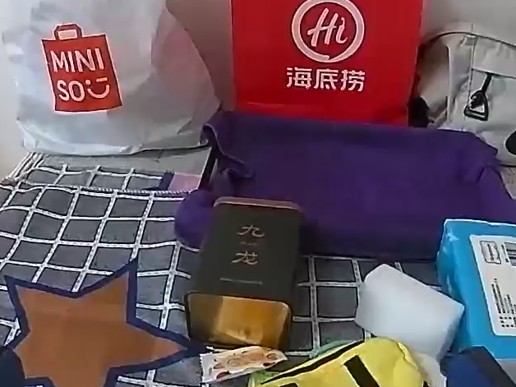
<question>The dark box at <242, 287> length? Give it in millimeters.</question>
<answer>128 mm</answer>
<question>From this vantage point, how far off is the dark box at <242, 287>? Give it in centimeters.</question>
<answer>37 cm</answer>
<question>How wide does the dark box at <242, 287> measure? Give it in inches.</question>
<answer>3 in</answer>
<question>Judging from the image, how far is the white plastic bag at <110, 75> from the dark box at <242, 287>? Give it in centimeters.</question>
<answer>29 cm</answer>
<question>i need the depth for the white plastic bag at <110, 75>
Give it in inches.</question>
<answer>21 in</answer>
